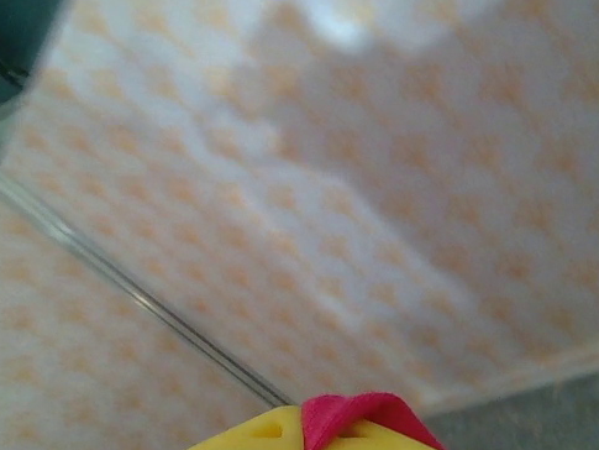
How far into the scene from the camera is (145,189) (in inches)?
33.73

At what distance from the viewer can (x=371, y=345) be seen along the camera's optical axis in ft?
3.01

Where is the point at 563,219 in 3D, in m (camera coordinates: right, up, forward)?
(0.361, 0.008, 0.647)

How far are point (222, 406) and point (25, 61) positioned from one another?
10.247 feet

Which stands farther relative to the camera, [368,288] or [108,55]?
[368,288]

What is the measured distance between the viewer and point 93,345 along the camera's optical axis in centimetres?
91.5

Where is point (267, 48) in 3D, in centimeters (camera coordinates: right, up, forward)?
(-4.1, 22.8, 64.0)

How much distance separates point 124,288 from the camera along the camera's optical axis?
39.43 inches

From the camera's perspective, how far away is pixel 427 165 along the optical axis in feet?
2.18

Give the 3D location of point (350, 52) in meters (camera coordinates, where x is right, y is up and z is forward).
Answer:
(0.063, 0.214, 0.609)

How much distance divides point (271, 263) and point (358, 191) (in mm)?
237

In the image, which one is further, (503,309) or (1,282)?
(1,282)

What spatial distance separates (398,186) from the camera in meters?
0.70

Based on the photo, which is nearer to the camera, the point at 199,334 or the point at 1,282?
the point at 1,282

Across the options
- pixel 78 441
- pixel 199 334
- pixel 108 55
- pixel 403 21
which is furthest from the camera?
pixel 199 334

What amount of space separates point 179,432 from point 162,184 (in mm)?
489

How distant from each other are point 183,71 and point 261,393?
0.72 metres

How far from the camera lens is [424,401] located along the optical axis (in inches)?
37.88

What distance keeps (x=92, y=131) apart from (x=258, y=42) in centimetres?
34.8

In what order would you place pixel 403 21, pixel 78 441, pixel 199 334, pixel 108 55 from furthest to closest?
pixel 199 334, pixel 78 441, pixel 108 55, pixel 403 21

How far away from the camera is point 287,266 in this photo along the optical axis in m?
0.86

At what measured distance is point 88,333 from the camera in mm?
921

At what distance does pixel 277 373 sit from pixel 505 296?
1.782ft
